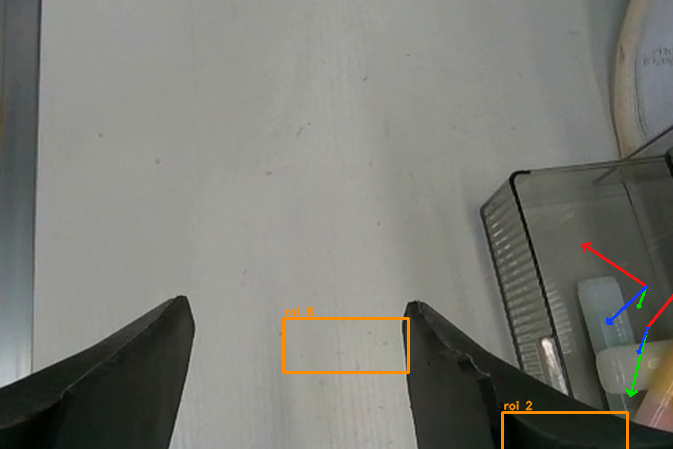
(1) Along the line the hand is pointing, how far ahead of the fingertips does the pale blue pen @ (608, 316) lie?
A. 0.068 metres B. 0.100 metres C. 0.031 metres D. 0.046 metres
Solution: B
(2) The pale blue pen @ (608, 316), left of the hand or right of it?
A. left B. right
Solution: B
